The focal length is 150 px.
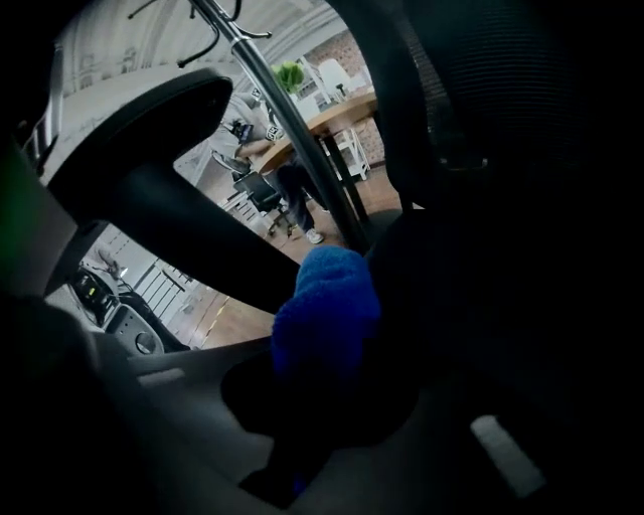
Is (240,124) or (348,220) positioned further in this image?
(240,124)

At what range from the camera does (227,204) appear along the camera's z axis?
5.873 feet

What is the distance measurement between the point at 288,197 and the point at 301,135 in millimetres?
920

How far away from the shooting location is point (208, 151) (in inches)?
115.99

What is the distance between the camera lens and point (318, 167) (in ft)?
1.040

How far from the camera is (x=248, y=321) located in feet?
3.381

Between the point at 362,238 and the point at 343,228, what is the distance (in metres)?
0.080

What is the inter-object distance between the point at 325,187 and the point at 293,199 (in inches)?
34.82

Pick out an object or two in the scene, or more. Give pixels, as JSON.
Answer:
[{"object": "fluffy bright-blue cloth", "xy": [328, 303]}]

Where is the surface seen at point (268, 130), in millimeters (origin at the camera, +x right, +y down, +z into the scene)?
(-340, -769, 747)

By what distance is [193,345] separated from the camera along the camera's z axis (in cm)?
109.9

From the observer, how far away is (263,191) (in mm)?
1997

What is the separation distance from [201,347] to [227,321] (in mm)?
380

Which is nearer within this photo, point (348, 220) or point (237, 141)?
point (348, 220)

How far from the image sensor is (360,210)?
1.139 meters

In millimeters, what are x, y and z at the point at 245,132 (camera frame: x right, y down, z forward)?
(-490, -769, 732)

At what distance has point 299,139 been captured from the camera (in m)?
0.278
